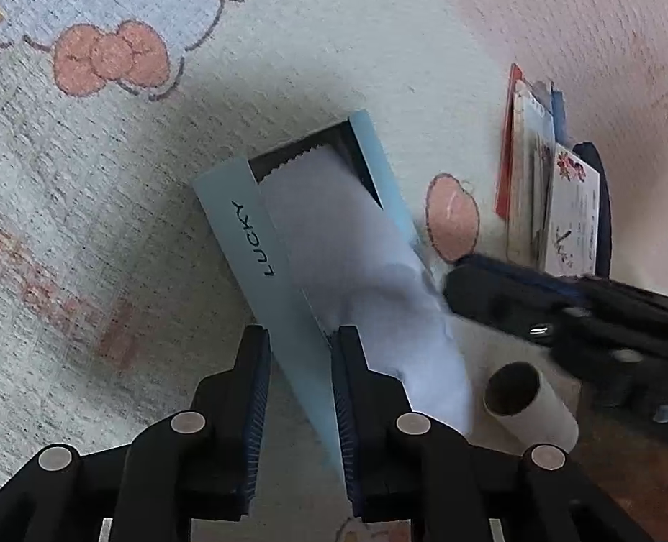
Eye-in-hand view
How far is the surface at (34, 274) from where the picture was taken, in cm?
The depth is 12.4 cm.

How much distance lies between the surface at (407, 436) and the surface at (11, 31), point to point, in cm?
It's about 18.1 cm.

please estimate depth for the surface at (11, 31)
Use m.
It's about 0.114 m away.

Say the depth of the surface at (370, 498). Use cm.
The depth is 7.2 cm.

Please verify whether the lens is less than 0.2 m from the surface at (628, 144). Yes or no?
no

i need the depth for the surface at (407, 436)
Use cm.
I'd say 7.9 cm.

